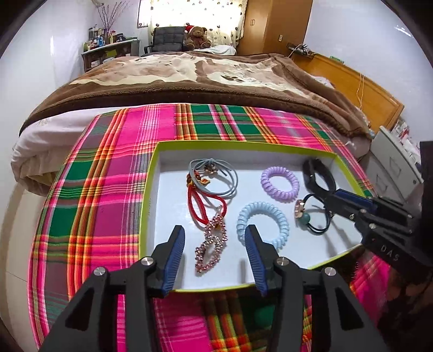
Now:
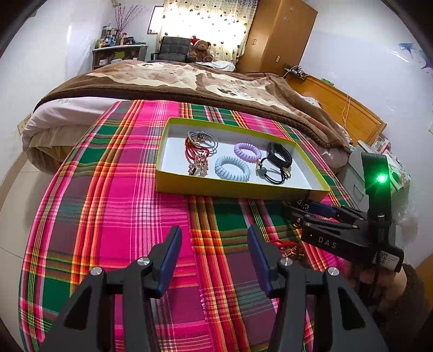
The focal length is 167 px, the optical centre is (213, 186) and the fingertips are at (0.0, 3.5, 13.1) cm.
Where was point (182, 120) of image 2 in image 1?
[179, 141]
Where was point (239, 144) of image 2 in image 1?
[267, 171]
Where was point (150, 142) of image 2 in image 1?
[135, 184]
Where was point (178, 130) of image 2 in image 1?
[175, 158]
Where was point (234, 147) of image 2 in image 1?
[261, 176]
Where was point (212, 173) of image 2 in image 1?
[234, 243]
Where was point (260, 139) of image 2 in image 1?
[295, 155]
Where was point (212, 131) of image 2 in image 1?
[226, 154]
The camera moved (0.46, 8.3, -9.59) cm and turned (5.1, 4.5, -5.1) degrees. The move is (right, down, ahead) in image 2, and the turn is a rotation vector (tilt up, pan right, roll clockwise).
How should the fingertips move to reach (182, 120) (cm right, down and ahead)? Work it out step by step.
Same point in image 1: (179, 141)
Lens distortion: too large to triangulate
Depth ~ 28.1 cm
Right of the camera ~ -5.7 cm
Down from the camera ~ -12.0 cm
From the fingertips = (right, down, depth) - fingertips = (-5.7, -12.0, 28.1) - (0.0, 3.5, 13.1) = (-5.7, -15.5, 15.0) cm
Would closing now pinch that exact spot? no
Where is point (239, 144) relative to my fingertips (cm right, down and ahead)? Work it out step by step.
Same point in image 1: (267, 171)
Lens distortion: small
Corrected for the turn = (267, 171) rotated by (-5.1, -4.5, 5.1) degrees = (253, 190)
Disparity in y = 190 - 144 = 46 px
Pixels from centre = 190 - 186 = 4 px
Depth = (focal length * move down - pixels from centre * move ahead) / disparity = (167 * 8.3 - 4 * (-9.59)) / 46 = (1386.1 - (-38.36)) / 46 = 1424.46 / 46 = 31.0 cm
Right of the camera ~ 4.9 cm
Down from the camera ~ -8.0 cm
From the fingertips = (right, down, depth) - fingertips = (4.9, -8.0, 31.0) - (0.0, 3.5, 13.1) = (4.9, -11.5, 17.9) cm
Would closing now pinch that exact spot? no
